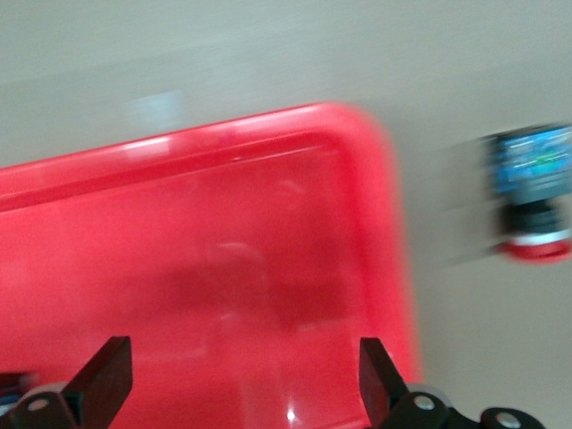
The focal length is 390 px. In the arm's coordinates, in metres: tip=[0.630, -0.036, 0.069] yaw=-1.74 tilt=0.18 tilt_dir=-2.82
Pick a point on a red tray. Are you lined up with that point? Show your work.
Red tray: at (233, 244)
Where the gripper would land: (244, 273)
Gap right in the picture ≈ -0.006 m
Gap up in the picture ≈ 0.018 m
Picture right, in the arm's axes = (cos(yaw), sin(yaw)) = (cos(-1.74), sin(-1.74)) = (-0.168, -0.986)
Picture up, in the arm's axes = (-sin(yaw), cos(yaw)) = (0.986, -0.168)
Move = gap right · picture right + gap up · picture up = -0.006 · (-0.168, -0.986) + 0.018 · (0.986, -0.168) = (0.019, 0.003) m
New position = tip + move = (0.630, -0.036) + (0.019, 0.003) = (0.649, -0.033) m
Distance to move = √(0.019² + 0.003²) = 0.019 m
Lined up (within 0.02 m)? 0.019 < 0.02, so yes
